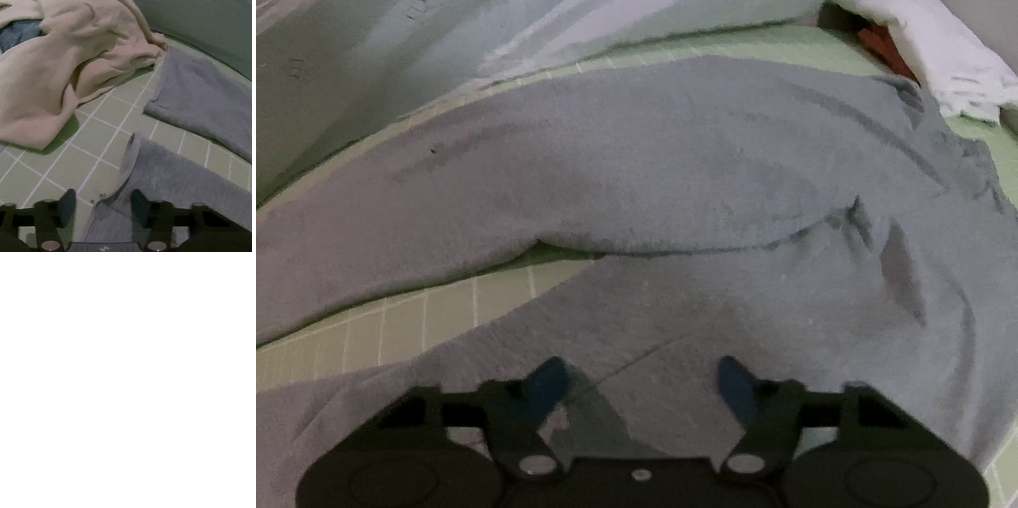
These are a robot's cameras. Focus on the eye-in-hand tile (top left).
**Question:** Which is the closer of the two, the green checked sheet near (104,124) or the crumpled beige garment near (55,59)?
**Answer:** Of the green checked sheet near (104,124) and the crumpled beige garment near (55,59), nearest the camera position is the crumpled beige garment.

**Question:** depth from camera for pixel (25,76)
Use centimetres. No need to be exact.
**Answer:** Looking through the camera, pixel (25,76) is about 16 centimetres away.

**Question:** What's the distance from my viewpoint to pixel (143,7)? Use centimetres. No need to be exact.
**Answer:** Looking through the camera, pixel (143,7) is about 40 centimetres away.

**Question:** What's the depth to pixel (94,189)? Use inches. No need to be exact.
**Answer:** In camera coordinates, pixel (94,189) has a depth of 6 inches.

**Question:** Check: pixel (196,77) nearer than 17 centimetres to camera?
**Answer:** No.

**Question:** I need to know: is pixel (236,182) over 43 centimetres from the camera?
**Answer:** No.

